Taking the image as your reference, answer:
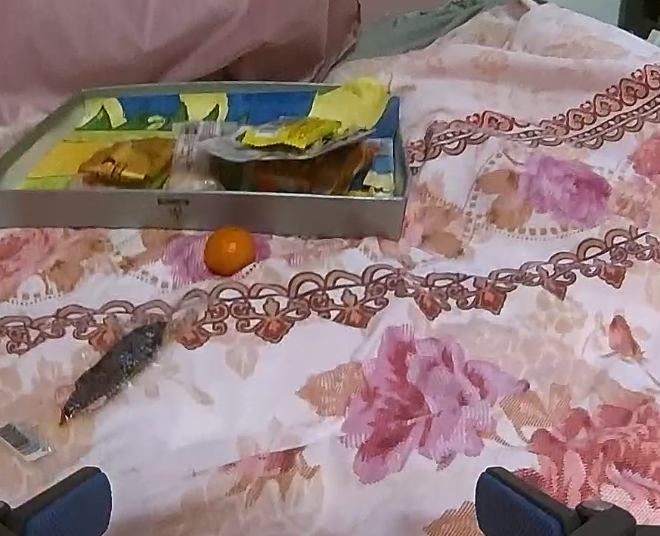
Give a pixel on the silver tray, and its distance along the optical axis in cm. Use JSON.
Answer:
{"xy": [181, 209], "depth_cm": 39.7}

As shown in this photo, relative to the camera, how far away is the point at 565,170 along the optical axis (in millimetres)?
427

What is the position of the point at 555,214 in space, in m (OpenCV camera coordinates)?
(0.171, -0.044, 0.405)

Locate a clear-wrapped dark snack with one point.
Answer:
(116, 372)

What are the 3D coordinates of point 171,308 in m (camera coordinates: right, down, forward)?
(-0.095, 0.023, 0.332)

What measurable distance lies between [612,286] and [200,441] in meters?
0.289

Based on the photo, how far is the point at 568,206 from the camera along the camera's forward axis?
0.406 metres

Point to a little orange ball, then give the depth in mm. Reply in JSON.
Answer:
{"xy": [228, 250], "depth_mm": 363}

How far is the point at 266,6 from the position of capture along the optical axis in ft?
2.196

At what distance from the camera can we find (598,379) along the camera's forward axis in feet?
0.965

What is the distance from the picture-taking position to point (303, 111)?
59.2 cm

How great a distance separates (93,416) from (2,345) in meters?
0.089

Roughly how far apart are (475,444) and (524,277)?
0.165 m

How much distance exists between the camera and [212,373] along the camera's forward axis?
0.951 feet

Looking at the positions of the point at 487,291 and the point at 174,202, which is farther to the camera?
the point at 174,202

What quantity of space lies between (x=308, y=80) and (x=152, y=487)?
0.669 m

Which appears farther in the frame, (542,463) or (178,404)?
(178,404)

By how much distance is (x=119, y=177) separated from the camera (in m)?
0.403

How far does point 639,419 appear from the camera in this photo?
0.814ft

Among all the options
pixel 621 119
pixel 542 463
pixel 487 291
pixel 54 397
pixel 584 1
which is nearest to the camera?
pixel 542 463
